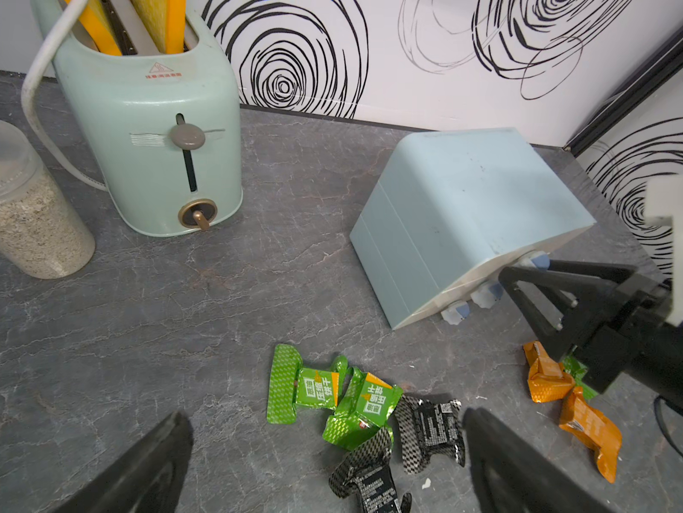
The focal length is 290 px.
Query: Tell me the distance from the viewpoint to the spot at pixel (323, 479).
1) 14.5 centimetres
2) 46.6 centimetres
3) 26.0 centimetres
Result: 3
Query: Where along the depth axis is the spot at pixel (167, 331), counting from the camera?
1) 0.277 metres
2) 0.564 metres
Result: 1
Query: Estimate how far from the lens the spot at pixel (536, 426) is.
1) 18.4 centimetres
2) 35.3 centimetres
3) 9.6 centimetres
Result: 2
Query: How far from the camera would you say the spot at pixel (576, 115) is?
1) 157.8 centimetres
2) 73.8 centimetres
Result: 2
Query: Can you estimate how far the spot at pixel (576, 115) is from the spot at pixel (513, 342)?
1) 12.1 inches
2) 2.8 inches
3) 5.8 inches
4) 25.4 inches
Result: 4
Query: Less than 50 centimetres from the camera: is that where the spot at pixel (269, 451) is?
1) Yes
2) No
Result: 1
